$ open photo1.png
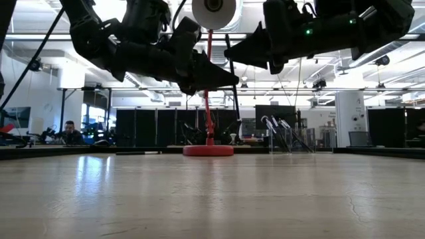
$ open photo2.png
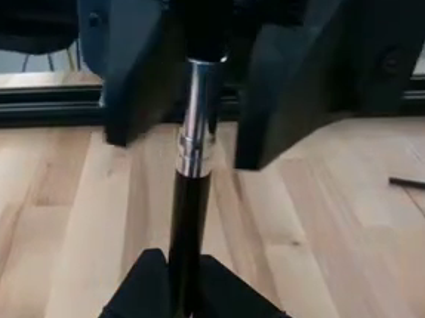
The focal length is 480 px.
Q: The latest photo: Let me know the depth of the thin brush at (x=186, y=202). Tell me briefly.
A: About 9.3 centimeters.
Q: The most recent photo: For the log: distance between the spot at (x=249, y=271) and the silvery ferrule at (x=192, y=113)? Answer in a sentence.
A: I get 24.3 centimeters.
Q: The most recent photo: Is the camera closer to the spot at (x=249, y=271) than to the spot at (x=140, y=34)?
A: no
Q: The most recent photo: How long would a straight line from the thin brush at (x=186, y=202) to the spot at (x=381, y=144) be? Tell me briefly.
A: Best guess: 41.8 centimeters.
